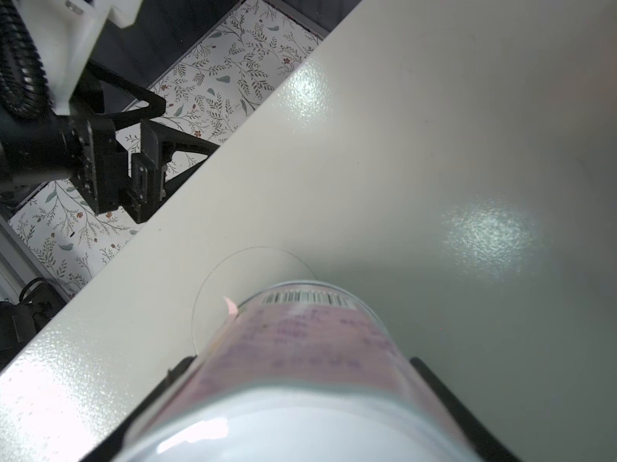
From the look of it, the spot at pixel [52, 98] is 147 mm from the camera.
The distance separating the spot at pixel [125, 345] and the spot at pixel [547, 441] is roughly 177 mm.
The distance from the camera to the spot at pixel [40, 390] is 109 mm.
From where the picture was taken, the spot at pixel [461, 309] is about 117 mm away.
Relative to the camera, the spot at pixel [150, 372] sits at a depth of 111 mm.
Seen from the camera, the spot at pixel [547, 441] lies at a depth of 105 mm.
Seen from the camera, the spot at pixel [145, 381] lies at a depth of 110 mm.
The spot at pixel [125, 345] sits 114 mm from the camera.
